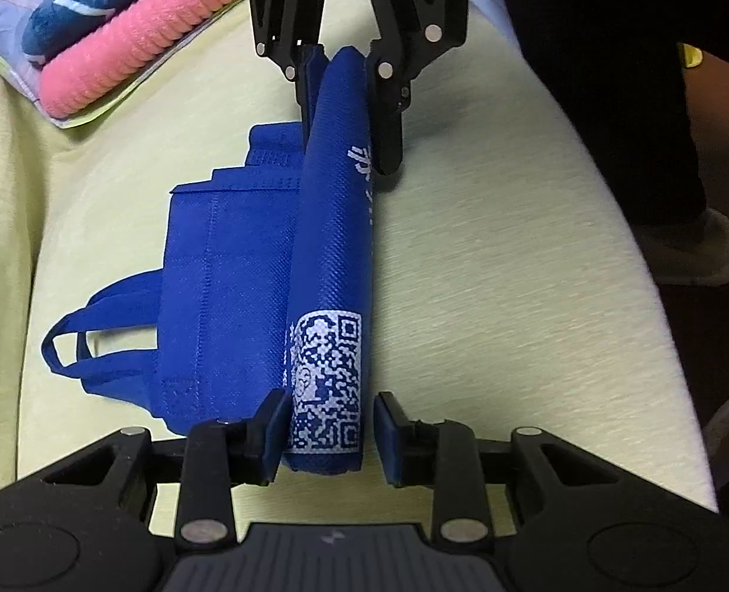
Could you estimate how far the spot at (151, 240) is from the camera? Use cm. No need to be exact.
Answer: 31 centimeters.
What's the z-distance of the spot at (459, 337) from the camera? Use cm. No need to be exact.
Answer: Around 17 centimeters.
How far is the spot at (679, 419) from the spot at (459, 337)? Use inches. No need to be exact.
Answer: That's roughly 4 inches.
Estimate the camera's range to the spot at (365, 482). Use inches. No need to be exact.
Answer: 7 inches from the camera.
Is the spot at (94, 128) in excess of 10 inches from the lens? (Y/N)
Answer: Y
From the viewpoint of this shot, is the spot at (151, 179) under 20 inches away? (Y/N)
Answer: Y
